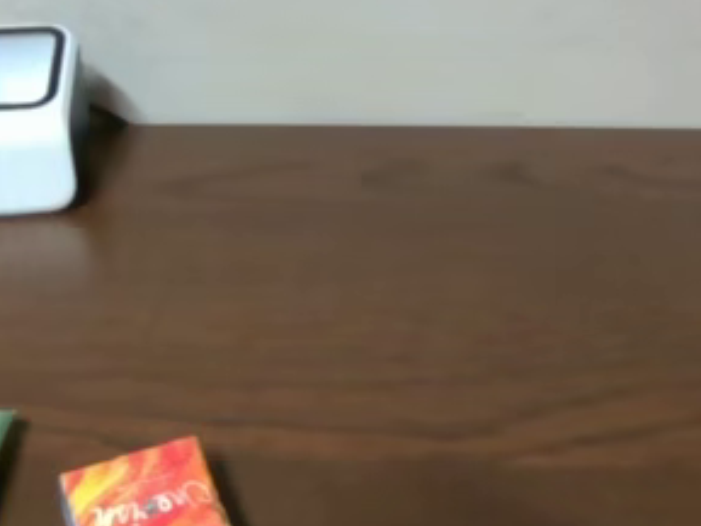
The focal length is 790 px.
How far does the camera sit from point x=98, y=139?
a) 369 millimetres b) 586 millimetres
b) 586 millimetres
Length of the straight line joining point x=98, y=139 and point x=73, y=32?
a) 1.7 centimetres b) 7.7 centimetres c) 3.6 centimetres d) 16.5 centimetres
b) 7.7 centimetres
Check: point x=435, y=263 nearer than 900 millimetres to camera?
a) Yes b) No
a) Yes
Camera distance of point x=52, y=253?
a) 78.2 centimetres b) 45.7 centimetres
b) 45.7 centimetres
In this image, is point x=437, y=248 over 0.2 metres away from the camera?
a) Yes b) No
a) Yes
